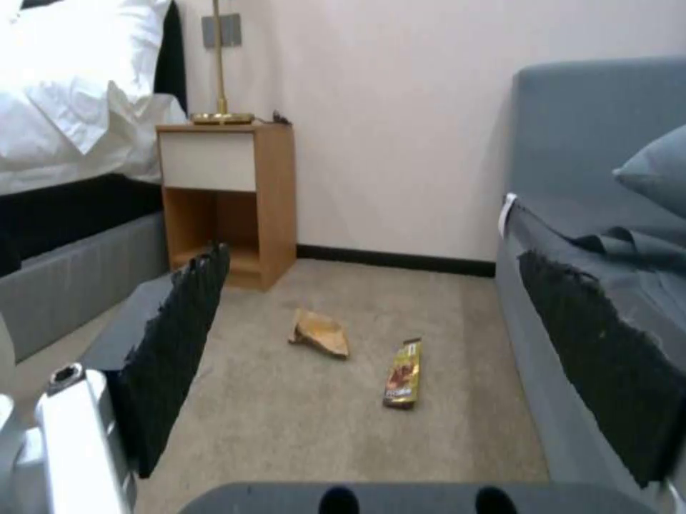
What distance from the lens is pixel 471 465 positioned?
650mm

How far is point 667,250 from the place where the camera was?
470 millimetres

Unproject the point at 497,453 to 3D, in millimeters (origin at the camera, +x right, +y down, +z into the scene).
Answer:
(301, 287, 675)

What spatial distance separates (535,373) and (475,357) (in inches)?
9.61

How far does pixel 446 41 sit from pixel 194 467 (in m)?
1.25

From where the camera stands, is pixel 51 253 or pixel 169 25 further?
pixel 169 25

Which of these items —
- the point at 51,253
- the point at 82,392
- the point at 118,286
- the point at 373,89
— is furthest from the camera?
the point at 373,89

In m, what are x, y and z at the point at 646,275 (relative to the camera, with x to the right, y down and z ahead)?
(0.392, 0.017, 0.446)

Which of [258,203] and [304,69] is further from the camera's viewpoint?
[304,69]

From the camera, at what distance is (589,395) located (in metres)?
0.09

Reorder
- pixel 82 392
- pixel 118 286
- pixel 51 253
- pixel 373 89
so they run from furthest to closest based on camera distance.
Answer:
pixel 373 89 > pixel 118 286 > pixel 51 253 > pixel 82 392

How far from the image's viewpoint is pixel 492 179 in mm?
1301

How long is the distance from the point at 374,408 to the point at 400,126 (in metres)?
0.87

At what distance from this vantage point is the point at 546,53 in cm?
117.3

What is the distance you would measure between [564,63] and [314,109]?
88.5cm

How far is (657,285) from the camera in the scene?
42.4cm

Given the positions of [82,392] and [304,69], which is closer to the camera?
[82,392]

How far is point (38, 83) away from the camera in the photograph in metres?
0.90

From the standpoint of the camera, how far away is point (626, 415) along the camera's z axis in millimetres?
79

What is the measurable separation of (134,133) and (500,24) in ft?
4.12

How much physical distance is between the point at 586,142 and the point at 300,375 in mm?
1004

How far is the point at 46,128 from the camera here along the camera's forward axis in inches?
35.81

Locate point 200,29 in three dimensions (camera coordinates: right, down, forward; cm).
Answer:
(-61.4, -73.7, 148.3)
